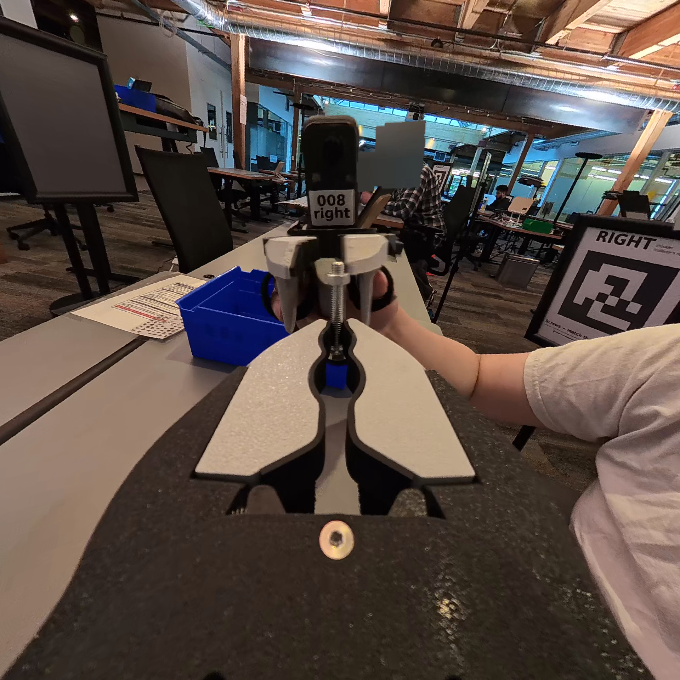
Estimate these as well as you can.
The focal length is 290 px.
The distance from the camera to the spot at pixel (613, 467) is 30 centimetres.
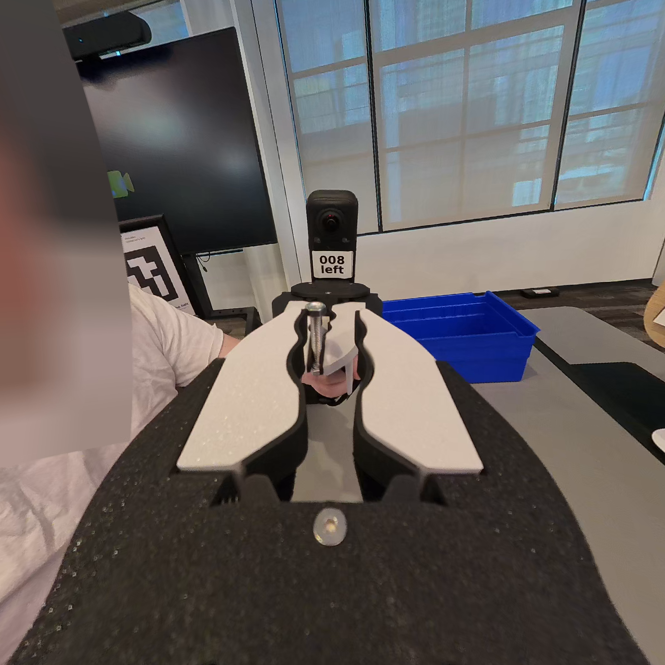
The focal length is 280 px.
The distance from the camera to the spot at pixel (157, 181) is 156 centimetres.
